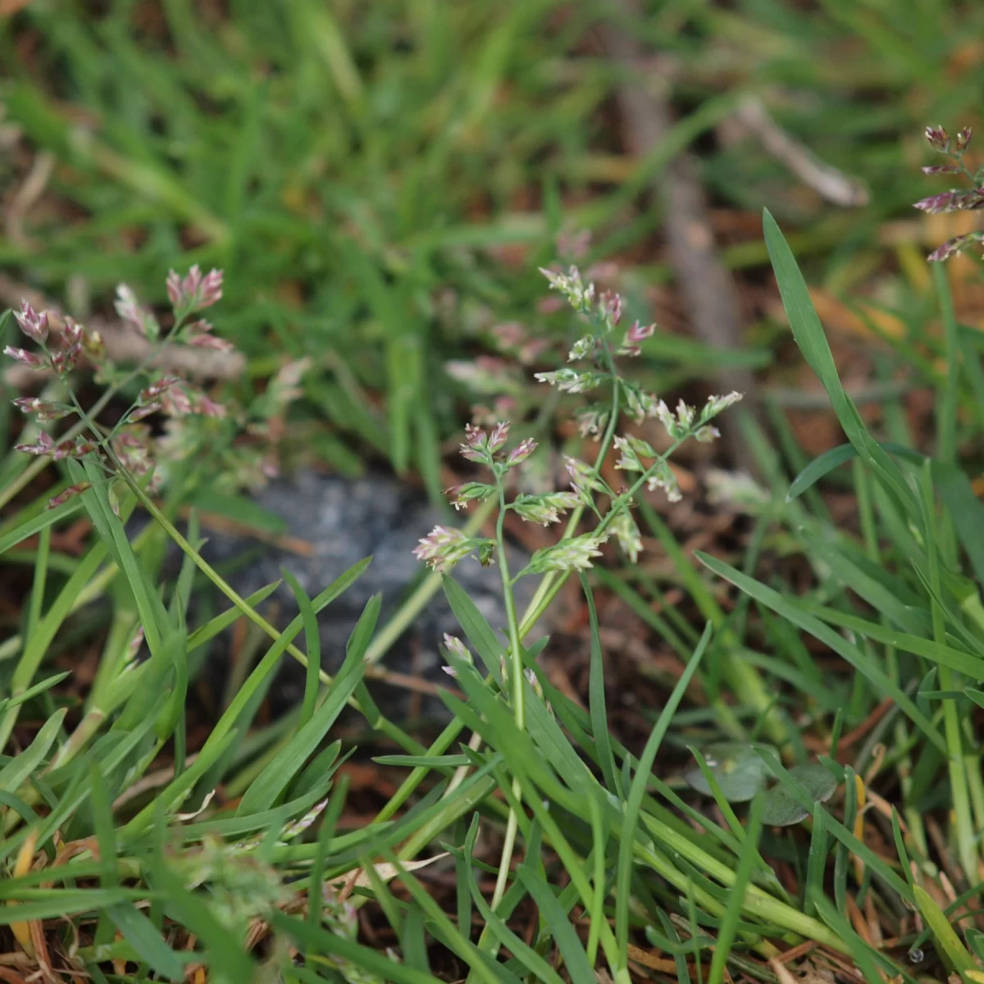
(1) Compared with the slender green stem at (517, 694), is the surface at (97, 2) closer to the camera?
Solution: Nope
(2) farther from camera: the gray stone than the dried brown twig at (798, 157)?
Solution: Nope
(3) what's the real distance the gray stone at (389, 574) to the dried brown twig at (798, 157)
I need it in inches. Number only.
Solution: 5.0
